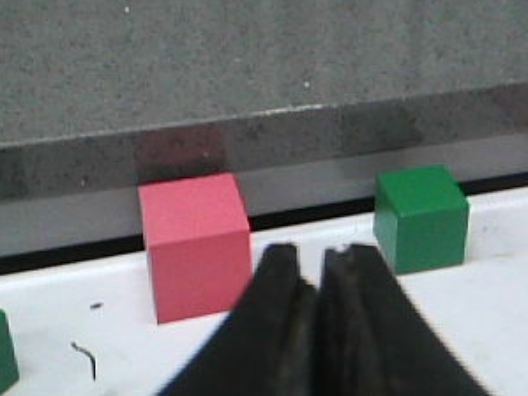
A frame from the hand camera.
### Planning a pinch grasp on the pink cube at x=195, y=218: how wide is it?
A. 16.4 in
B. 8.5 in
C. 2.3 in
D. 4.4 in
C.

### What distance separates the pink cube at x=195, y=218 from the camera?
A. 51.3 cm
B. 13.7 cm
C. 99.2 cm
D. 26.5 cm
A.

